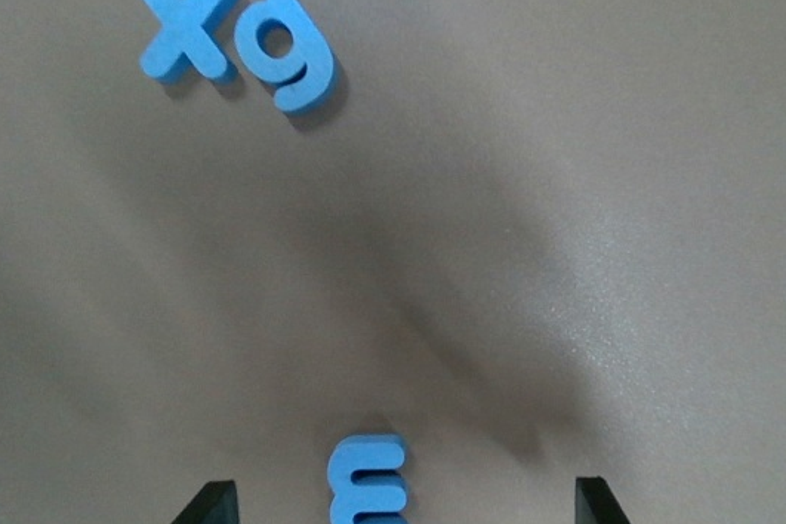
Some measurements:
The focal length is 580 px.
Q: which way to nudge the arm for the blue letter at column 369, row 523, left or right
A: left
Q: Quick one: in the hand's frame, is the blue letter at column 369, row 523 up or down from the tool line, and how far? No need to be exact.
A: down: 20 mm
